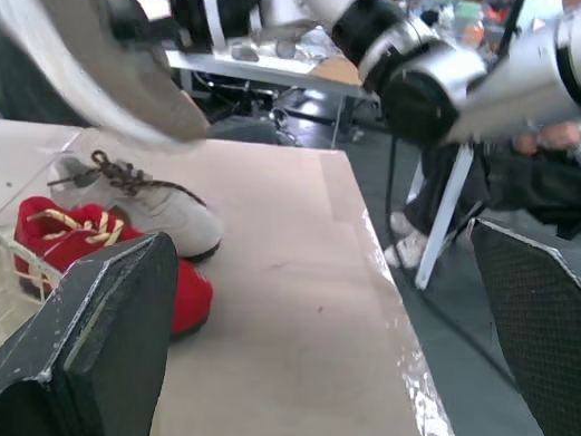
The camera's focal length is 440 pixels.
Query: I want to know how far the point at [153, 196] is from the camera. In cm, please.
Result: About 38.2 cm.
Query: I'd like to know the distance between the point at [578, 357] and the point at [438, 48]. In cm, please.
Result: About 29.6 cm.
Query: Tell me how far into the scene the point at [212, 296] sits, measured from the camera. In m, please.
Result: About 0.328 m.
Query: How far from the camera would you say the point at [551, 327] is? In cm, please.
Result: About 7.3 cm.
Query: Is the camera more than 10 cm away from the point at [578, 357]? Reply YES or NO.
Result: NO.
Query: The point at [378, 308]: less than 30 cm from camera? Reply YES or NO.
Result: NO.
